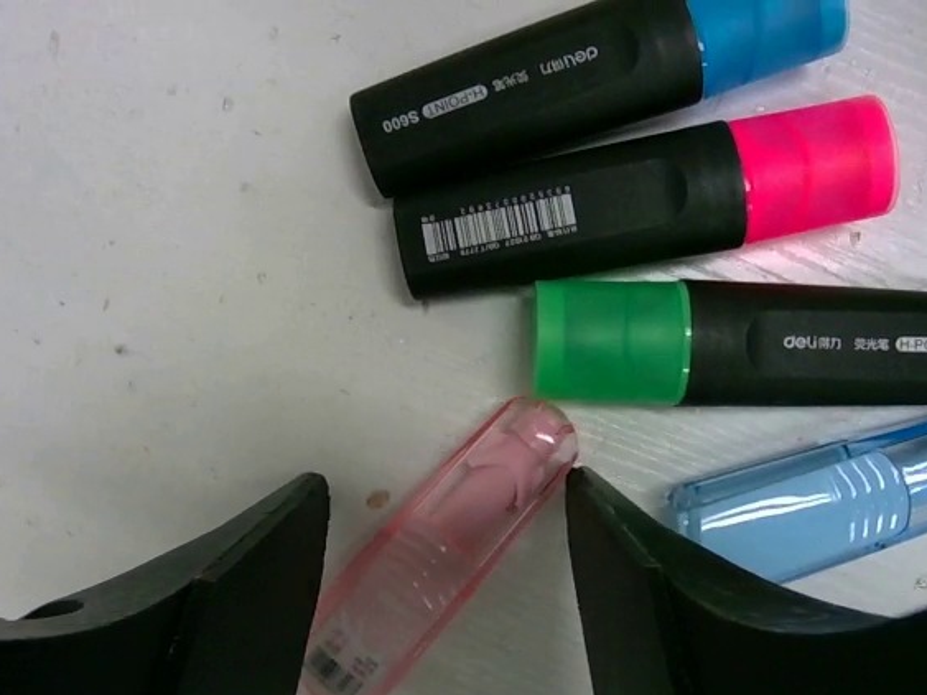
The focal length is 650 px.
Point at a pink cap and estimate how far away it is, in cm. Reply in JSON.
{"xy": [819, 165], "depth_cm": 13.2}
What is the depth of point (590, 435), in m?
0.151
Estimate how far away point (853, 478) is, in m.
0.136
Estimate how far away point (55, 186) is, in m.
0.154
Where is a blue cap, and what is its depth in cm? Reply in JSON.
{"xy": [753, 40], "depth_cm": 13.2}
